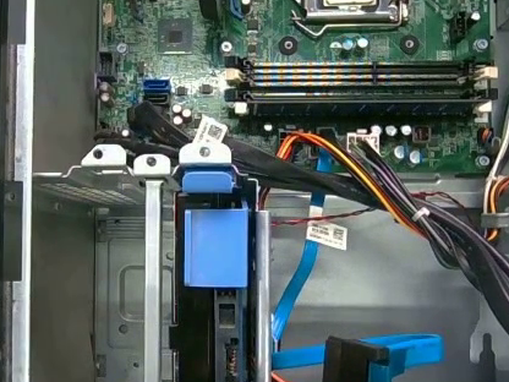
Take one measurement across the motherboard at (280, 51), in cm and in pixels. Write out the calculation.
Physical span ≈ 24.5 cm
Endpoints: (100, 51), (491, 51)
Span in the image = 491 − 100 = 391 px
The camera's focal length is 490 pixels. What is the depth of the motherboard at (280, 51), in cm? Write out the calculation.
Depth = focal length × physical span ÷ span in the image = 490 × 24.5 ÷ 391 = 30.7 cm
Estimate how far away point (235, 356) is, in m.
0.168
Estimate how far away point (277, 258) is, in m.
0.320
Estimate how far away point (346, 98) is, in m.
0.289
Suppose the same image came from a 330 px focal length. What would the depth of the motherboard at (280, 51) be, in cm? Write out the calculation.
Depth = focal length × physical span ÷ span in the image = 330 × 24.5 ÷ 391 = 20.7 cm
